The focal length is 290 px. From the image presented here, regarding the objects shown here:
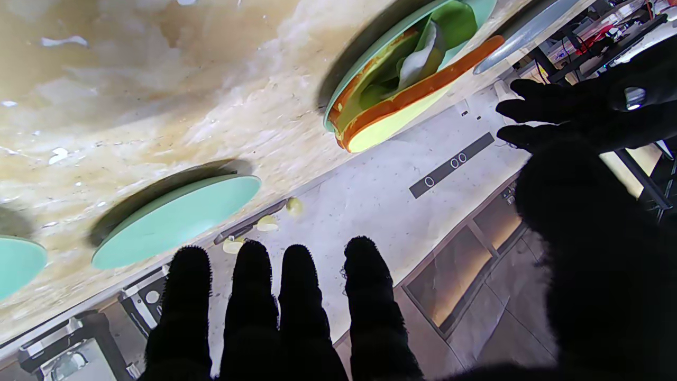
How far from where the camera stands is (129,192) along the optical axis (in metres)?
0.231

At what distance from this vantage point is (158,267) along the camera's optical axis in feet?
1.674

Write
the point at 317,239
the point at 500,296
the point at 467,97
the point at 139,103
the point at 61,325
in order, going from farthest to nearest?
the point at 467,97
the point at 500,296
the point at 317,239
the point at 61,325
the point at 139,103

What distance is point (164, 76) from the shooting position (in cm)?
14.4

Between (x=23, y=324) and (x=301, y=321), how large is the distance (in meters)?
0.501

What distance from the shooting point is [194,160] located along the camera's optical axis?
0.802 ft

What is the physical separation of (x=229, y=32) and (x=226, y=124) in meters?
0.089

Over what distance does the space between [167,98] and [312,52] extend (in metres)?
0.099

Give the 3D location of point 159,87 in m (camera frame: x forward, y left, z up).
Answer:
(0.149, 0.086, 0.052)

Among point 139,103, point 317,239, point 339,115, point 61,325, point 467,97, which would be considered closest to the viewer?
point 139,103

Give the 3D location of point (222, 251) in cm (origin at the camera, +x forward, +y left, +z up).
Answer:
(56.4, 20.2, -12.1)

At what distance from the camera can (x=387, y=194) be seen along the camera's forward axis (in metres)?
0.763

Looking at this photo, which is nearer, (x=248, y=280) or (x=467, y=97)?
(x=248, y=280)

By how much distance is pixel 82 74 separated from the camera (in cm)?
11.8

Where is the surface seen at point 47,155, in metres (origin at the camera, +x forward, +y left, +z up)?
(0.146, 0.143, 0.017)

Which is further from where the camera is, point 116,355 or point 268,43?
point 116,355

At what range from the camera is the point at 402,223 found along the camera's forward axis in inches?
29.55

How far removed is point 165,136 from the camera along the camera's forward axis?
0.190m

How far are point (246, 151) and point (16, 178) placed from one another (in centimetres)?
16.9

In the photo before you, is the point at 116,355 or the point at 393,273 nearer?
the point at 116,355

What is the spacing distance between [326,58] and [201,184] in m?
0.162

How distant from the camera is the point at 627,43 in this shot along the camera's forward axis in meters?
1.073

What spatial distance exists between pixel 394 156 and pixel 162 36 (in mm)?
735
